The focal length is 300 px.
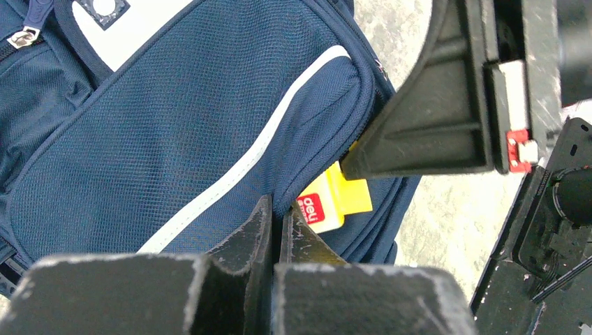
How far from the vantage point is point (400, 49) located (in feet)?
1.161

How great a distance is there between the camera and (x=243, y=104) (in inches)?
6.98

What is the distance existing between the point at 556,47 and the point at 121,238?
23.2 cm

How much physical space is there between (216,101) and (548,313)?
0.401m

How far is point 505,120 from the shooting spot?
13.1 cm

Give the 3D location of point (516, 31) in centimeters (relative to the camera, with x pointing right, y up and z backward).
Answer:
(9.4, 5.9, -12.6)

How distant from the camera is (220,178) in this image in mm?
175

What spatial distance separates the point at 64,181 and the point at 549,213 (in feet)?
1.502

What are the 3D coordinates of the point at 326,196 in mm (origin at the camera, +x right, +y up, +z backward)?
(19, -16, -181)

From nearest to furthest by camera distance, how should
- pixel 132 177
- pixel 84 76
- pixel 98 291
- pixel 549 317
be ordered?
pixel 98 291 → pixel 132 177 → pixel 84 76 → pixel 549 317

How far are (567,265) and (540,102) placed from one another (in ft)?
1.033

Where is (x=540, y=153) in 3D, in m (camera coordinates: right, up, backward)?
(0.105, 0.007, -0.127)

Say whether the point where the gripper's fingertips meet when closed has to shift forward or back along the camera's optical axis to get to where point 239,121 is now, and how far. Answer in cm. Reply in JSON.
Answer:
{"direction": "forward", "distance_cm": 2.8}

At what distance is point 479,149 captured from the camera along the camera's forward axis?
14.7 cm

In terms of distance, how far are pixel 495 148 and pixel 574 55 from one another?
4.5 centimetres

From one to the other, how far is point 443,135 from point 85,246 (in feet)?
0.711

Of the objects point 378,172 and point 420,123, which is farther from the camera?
point 378,172

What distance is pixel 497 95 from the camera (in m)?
0.129

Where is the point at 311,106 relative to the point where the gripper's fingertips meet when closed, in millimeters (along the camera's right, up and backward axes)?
(15, 50, -7)

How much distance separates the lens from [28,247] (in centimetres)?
18.9

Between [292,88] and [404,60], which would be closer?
[292,88]

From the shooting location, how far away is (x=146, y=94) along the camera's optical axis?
183 mm

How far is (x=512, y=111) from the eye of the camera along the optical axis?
0.129 meters

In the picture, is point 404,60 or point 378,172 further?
point 404,60

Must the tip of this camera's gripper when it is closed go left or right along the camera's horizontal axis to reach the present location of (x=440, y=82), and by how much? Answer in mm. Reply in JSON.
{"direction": "right", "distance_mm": 78}

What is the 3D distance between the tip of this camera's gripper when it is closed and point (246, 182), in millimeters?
33

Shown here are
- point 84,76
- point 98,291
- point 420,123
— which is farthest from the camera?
point 84,76
